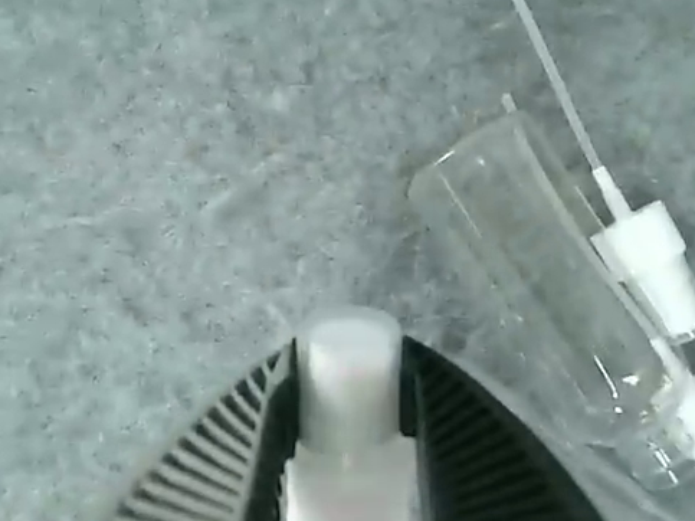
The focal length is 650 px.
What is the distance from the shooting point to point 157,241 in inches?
9.39

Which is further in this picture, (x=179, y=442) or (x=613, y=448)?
(x=613, y=448)

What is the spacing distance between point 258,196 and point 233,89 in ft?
0.14

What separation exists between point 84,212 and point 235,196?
57 mm

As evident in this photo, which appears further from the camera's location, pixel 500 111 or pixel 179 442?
pixel 500 111

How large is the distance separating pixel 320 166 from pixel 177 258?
2.38 inches

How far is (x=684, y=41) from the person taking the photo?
8.90 inches

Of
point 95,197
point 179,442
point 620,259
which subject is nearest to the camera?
point 179,442

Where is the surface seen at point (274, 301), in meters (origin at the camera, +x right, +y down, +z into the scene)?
(-0.025, 0.014, 0.227)

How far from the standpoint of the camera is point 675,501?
0.20 m

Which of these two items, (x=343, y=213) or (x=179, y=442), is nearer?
(x=179, y=442)

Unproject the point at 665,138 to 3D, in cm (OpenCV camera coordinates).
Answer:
(10.9, -4.2, 21.9)

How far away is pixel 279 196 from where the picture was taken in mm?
235

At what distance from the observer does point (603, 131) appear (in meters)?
0.22

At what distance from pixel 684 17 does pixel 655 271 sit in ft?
0.32

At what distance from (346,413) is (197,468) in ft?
0.11

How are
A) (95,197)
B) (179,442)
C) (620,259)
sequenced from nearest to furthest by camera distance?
1. (179,442)
2. (620,259)
3. (95,197)

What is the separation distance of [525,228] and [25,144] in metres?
0.19

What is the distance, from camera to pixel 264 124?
0.797ft

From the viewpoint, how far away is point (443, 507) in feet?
0.28

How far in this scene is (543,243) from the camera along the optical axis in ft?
0.71

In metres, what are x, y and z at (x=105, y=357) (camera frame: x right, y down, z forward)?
(-0.084, 0.034, 0.232)

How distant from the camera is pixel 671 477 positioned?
0.647ft
